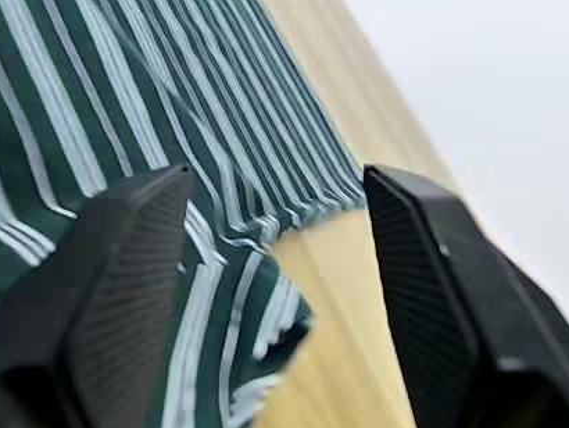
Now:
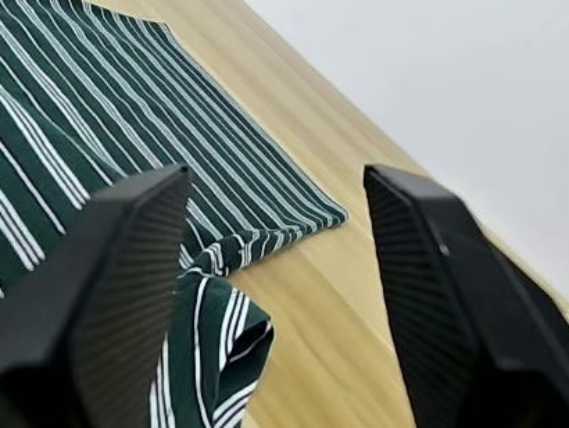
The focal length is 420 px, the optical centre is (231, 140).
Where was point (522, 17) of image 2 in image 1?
out of view
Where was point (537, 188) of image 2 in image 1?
[541, 220]
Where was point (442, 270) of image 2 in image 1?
on the gripper
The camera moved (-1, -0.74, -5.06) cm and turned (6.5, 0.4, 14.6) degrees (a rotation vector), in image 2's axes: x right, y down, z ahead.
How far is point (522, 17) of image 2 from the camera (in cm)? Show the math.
Same point in image 1: out of view, so can't triangulate
Depth by eye ≈ 57.6 cm
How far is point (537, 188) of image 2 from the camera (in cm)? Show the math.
Same point in image 1: (541, 220)
Lens distortion: small
Without the rotation = (541, 220) rotated by (-6.5, -0.4, -14.6) degrees = (558, 187)
Disparity in x = 558 - 537 = 21 px
Pixels from centre = 558 - 231 = 327 px
Depth = (focal length × move right - pixels from centre × move ahead) / disparity = (420 × (-1) - 327 × (-5.06)) / 21 = (-420 - (-1654.62)) / 21 = 1234.62 / 21 = 58.8 cm
